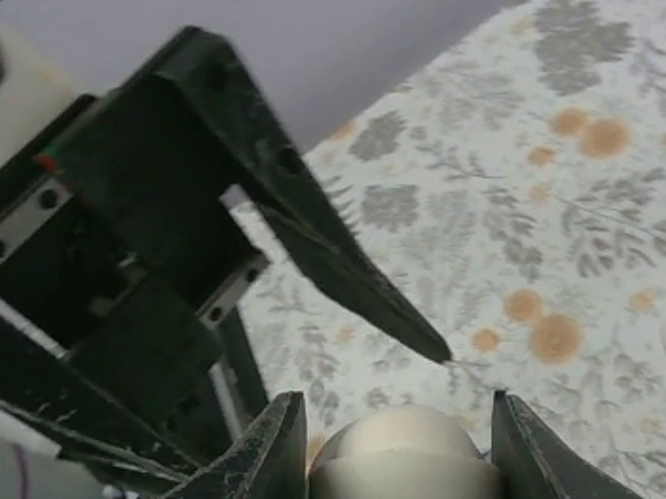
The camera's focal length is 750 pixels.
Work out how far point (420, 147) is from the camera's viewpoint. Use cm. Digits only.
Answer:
71.2
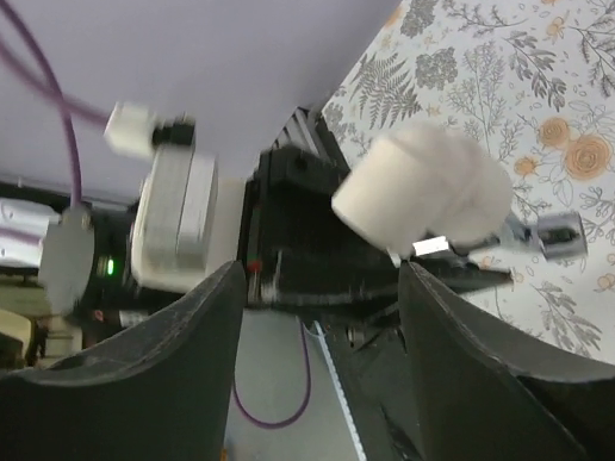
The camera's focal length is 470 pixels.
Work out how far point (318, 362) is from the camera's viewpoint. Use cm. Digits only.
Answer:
63.4
